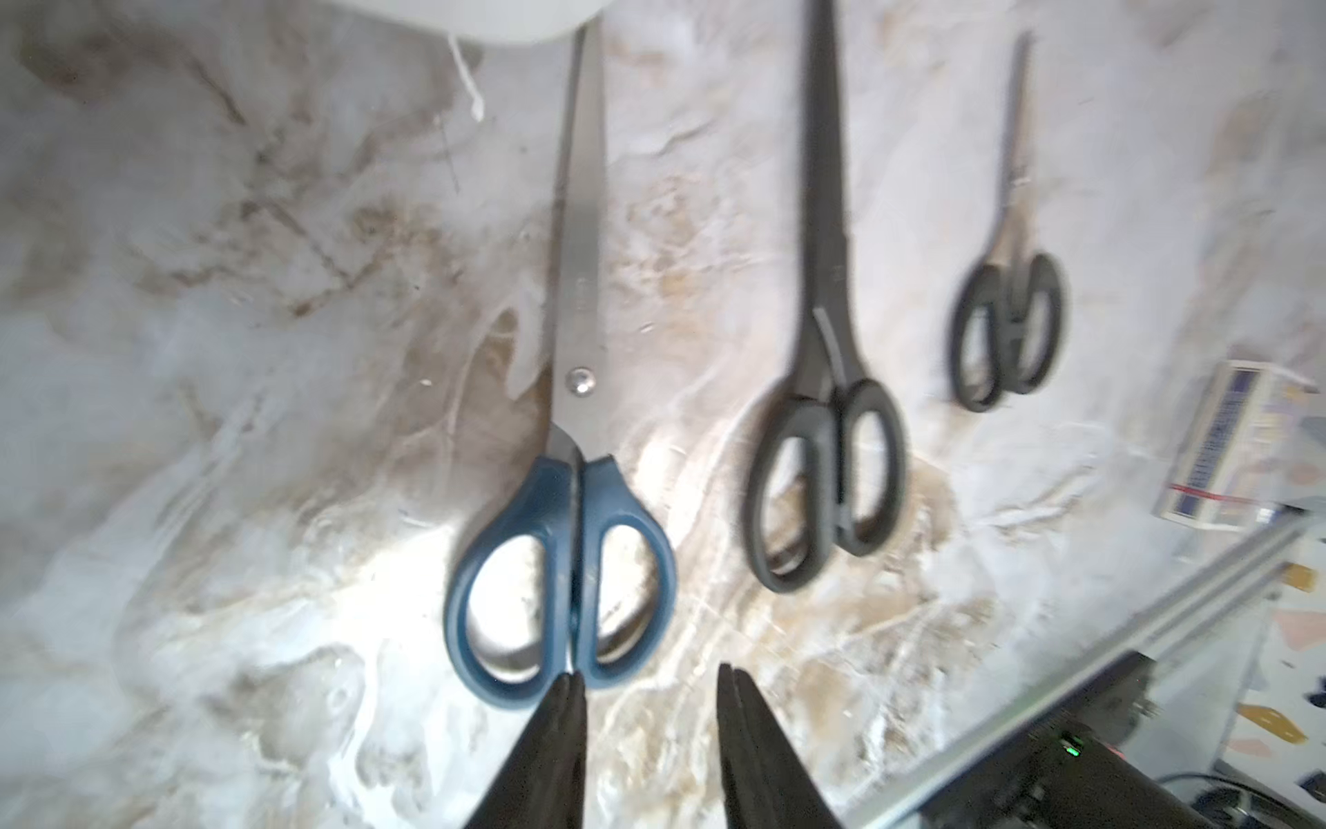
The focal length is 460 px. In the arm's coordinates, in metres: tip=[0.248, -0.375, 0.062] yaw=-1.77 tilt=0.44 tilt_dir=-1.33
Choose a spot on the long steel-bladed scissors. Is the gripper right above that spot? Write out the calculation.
Long steel-bladed scissors: pixel (836, 395)
Going straight down, the gripper lands at: (600, 579)
Error right in the image ≈ 0.079 m
Error up in the image ≈ 0.042 m
Image right, in the arm's axes = (cos(yaw), sin(yaw)) = (cos(-1.77), sin(-1.77)) = (-0.198, -0.980)
Image up, in the arm's axes = (-sin(yaw), cos(yaw)) = (0.980, -0.198)
Move = error right · image right + error up · image up = 0.079 · (-0.198, -0.980) + 0.042 · (0.980, -0.198) = (0.026, -0.086) m
Goal = tip + move = (0.248, -0.375) + (0.026, -0.086) = (0.274, -0.461) m
Length of the move = √(0.026² + (-0.086)²) = 0.090 m
Lined up (within 0.02 m)? 0.090 ≥ 0.02, so no
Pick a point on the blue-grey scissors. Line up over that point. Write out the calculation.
Blue-grey scissors: pixel (573, 499)
Going straight down, the gripper lands at: (600, 579)
Error right in the image ≈ -0.006 m
Error up in the image ≈ 0.022 m
Image right, in the arm's axes = (cos(yaw), sin(yaw)) = (cos(-1.77), sin(-1.77)) = (-0.198, -0.980)
Image up, in the arm's axes = (-sin(yaw), cos(yaw)) = (0.980, -0.198)
Move = error right · image right + error up · image up = -0.006 · (-0.198, -0.980) + 0.022 · (0.980, -0.198) = (0.023, 0.002) m
Goal = tip + move = (0.248, -0.375) + (0.023, 0.002) = (0.271, -0.373) m
Length of the move = √(0.023² + 0.002²) = 0.023 m
Lined up to begin with (within 0.02 m)? 0.023 ≥ 0.02, so no
